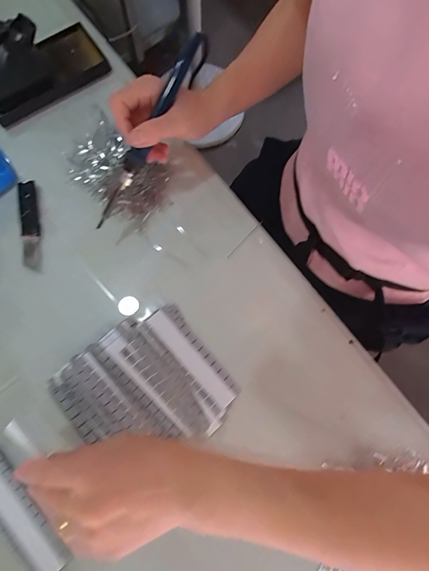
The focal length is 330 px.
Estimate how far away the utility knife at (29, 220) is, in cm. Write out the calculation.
Edge pixels: (27, 181), (34, 271)
Physical size across the line of sight ≈ 10.6 cm
Size in pixels = √((34 - 27)² + (271 - 181)²) = 90 px
Depth = focal length × physical size / size in pixels = 330 × 10.6 / 90 = 38.9 cm
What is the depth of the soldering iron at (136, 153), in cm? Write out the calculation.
Edge pixels: (197, 32), (99, 229)
Physical size across the line of sight ≈ 22.8 cm
Size in pixels = √((197 - 99)² + (229 - 32)²) = 220 px
Depth = focal length × physical size / size in pixels = 330 × 22.8 / 220 = 34.2 cm
